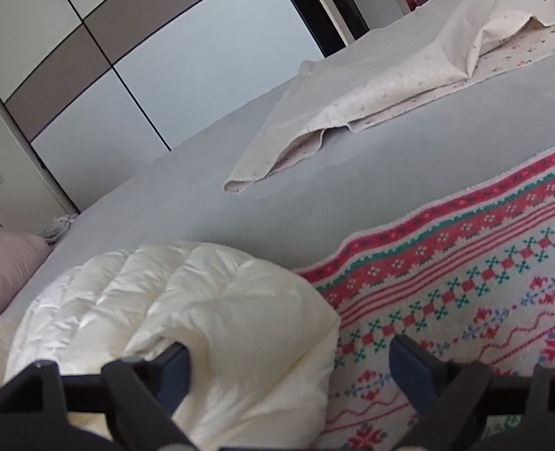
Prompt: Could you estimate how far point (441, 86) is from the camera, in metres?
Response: It's about 0.356 metres away.

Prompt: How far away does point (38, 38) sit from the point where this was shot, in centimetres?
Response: Depth: 161.6 centimetres.

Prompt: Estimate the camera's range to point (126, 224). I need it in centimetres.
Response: Looks like 65.9 centimetres.

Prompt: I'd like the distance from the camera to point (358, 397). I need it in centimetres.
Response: That's 15.2 centimetres.

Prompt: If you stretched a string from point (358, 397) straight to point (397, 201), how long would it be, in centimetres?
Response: Around 13.5 centimetres.

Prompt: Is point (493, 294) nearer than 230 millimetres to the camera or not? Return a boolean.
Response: true

